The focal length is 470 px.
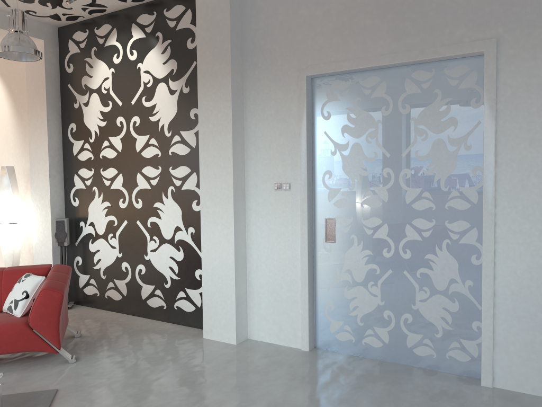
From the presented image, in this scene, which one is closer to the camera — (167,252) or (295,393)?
(295,393)

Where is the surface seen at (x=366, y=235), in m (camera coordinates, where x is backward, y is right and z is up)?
(-4.04, 0.82, -0.27)

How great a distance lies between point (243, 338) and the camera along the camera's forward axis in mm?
4574

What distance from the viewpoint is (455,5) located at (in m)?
3.49

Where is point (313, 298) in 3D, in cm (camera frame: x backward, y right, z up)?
(-433, 39, -88)

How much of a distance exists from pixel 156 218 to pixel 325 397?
2.75 metres

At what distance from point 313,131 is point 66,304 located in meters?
2.99

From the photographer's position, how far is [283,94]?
14.0ft

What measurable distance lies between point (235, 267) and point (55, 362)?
1765mm

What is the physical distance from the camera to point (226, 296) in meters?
4.49

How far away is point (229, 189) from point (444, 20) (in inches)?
89.8

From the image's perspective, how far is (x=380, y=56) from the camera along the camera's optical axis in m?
3.78

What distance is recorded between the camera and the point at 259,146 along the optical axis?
14.6 ft

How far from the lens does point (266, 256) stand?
4472 millimetres

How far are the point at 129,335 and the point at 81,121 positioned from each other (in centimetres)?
268

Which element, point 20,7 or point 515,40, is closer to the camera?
point 515,40

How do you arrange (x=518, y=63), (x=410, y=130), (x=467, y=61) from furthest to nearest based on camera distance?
(x=410, y=130)
(x=467, y=61)
(x=518, y=63)

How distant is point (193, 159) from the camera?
487 centimetres

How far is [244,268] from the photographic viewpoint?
180 inches

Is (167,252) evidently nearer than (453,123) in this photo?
No

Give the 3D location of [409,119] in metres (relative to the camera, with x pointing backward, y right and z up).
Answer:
(-3.80, 1.12, 0.68)

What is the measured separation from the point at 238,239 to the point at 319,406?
68.7 inches

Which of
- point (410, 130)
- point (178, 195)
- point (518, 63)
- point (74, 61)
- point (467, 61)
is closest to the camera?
point (518, 63)
